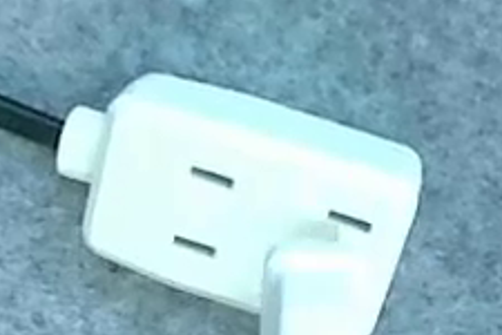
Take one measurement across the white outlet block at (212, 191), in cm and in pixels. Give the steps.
Actual span ≈ 5.7 cm
Endpoints: (61, 142), (401, 252)
Span in pixels = √((401 − 61)² + (252 − 142)²) = 357 px
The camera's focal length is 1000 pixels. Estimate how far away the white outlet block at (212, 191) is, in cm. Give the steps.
Distance = focal length × actual span / span in pixels = 1000 × 5.7 / 357 = 16.0 cm
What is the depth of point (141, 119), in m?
0.150
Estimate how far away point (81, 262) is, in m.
0.181
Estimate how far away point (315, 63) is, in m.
0.165
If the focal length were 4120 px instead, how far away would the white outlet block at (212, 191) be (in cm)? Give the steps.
Distance = focal length × actual span / span in pixels = 4120 × 5.7 / 357 = 65.8 cm
